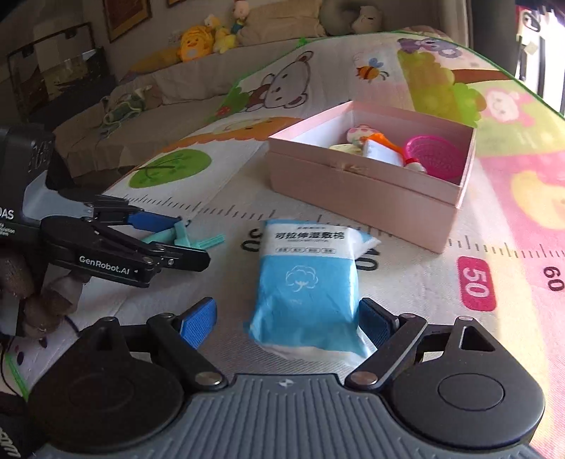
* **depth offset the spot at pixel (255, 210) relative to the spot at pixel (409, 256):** 77 millimeters
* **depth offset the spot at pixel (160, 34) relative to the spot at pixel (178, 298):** 1231 millimeters
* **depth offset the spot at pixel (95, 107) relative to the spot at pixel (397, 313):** 1500 millimeters
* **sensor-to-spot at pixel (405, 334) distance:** 76 millimeters
